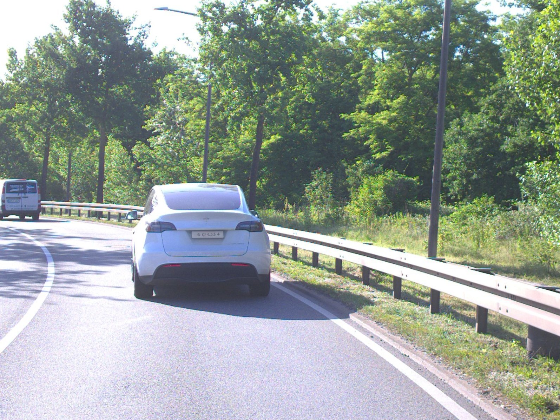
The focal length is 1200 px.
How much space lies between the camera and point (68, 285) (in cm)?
1904

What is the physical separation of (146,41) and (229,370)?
43575 millimetres

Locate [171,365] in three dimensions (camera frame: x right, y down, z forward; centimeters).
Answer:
(-93, 132, 1030)

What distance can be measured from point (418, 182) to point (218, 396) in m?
41.2

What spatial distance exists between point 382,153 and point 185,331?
49.4m

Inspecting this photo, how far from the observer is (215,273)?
15759 mm

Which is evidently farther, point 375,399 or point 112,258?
point 112,258

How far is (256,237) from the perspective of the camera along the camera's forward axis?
15.9 meters

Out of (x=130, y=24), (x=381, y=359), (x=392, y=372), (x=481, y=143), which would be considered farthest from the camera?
(x=130, y=24)

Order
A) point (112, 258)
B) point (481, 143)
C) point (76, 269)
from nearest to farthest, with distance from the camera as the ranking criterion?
point (76, 269) < point (112, 258) < point (481, 143)

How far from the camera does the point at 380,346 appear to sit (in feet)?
38.4

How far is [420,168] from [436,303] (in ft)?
137

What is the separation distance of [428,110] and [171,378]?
1931 inches

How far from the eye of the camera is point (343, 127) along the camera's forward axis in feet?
202

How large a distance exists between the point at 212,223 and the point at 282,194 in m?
45.2

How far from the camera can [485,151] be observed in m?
45.1

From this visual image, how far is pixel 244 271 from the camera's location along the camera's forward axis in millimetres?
15849

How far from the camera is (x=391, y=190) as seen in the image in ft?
158

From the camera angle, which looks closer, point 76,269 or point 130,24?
point 76,269

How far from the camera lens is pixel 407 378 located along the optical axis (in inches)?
380

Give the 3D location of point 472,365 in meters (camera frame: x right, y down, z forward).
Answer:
(1.54, 1.24, 9.68)

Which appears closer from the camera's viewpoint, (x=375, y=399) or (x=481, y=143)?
(x=375, y=399)

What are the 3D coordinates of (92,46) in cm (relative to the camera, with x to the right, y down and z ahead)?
(-863, -750, 5541)
